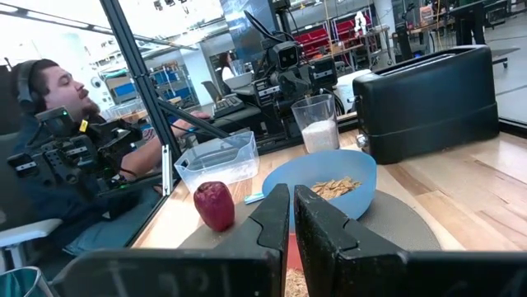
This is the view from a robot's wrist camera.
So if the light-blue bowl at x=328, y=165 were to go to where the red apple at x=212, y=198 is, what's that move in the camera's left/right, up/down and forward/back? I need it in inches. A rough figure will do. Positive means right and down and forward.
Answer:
[-8, 2, -2]
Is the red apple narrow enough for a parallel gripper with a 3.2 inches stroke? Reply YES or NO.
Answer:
YES
